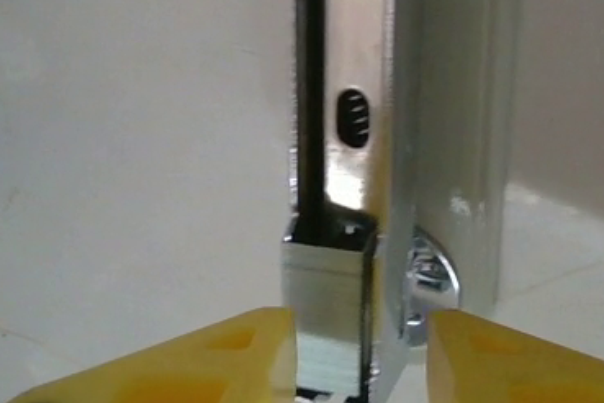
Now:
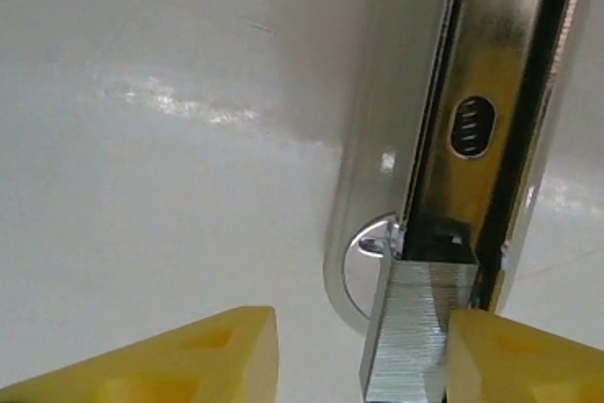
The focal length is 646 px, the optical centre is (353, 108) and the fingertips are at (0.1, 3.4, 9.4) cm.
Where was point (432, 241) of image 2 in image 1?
[336, 231]
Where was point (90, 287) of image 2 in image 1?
[159, 286]
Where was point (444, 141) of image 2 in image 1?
[331, 133]
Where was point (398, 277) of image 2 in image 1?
[297, 261]
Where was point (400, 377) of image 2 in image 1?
[326, 366]
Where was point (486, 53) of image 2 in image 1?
[352, 48]
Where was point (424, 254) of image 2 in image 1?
[317, 239]
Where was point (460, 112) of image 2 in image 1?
[344, 105]
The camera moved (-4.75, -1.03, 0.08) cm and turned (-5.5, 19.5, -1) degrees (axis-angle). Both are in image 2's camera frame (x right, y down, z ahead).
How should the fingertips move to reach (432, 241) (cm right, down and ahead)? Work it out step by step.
Match in image 1: (336, 231)
Lens distortion: small
With the camera's turn undone = (336, 231) rotated by (5.5, -19.5, 1) degrees = (105, 171)
Shift in x = 105 - 432 = -327 px
Pixels from centre = 105 - 353 = -248 px
Depth = (focal length · move right - pixels from centre · move ahead) / shift = (646 · (-4.75) - (-248) · 0.08) / (-327) = (-3068.5 - (-19.84)) / (-327) = -3048.66 / (-327) = 9.3 cm
Right of the camera = (x - centre x) · depth / focal length = (432 - 353) · 9.3 / 646 = 1.1 cm
Down from the camera = (y - centre y) · depth / focal length = (241 - 108) · 9.3 / 646 = 1.9 cm
Offset = (right, down, depth) - fingertips = (1.1, 1.9, 9.3) - (0.1, 3.4, 9.4) = (1.0, -1.5, -0.1) cm
Between the fingers? maybe
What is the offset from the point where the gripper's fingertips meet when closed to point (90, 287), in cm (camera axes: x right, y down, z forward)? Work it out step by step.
Match in image 1: (159, 286)
Lens distortion: small
With the camera's turn undone = (159, 286) rotated by (5.5, -19.5, 1) degrees = (-115, 241)
Shift in x = -115 - 90 = -205 px
Pixels from centre = -115 - 353 = -468 px
Depth = (focal length · move right - pixels from centre · move ahead) / shift = (646 · (-4.75) - (-468) · 0.08) / (-205) = (-3068.5 - (-37.44)) / (-205) = -3031.06 / (-205) = 14.8 cm
Right of the camera = (x - centre x) · depth / focal length = (90 - 353) · 14.8 / 646 = -6.0 cm
Down from the camera = (y - centre y) · depth / focal length = (287 - 108) · 14.8 / 646 = 4.1 cm
Offset = (right, down, depth) - fingertips = (-6.0, 4.1, 14.8) - (0.1, 3.4, 9.4) = (-6.1, 0.7, 5.4) cm
Between the fingers? no
